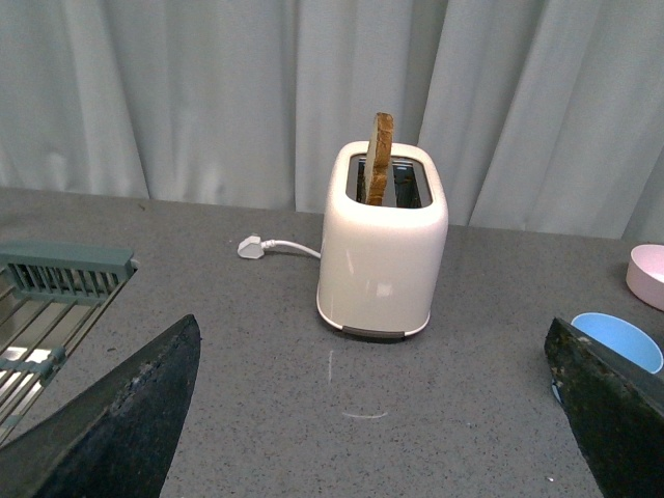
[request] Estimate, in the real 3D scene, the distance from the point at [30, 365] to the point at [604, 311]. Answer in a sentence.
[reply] The Euclidean distance from the point at [30, 365] to the point at [604, 311] measures 0.718 m.
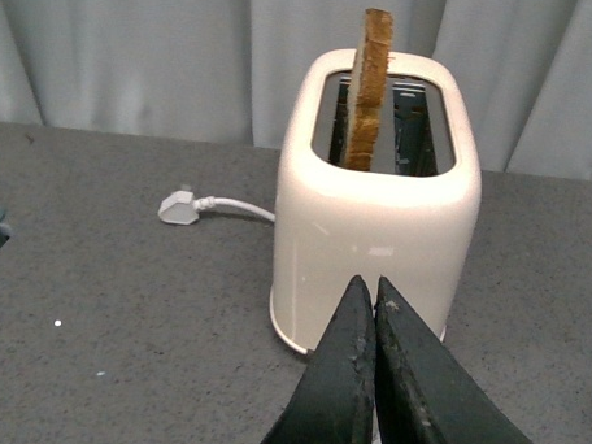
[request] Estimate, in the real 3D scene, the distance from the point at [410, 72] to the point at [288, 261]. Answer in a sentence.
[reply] The Euclidean distance from the point at [410, 72] to the point at [288, 261] measures 0.191 m.
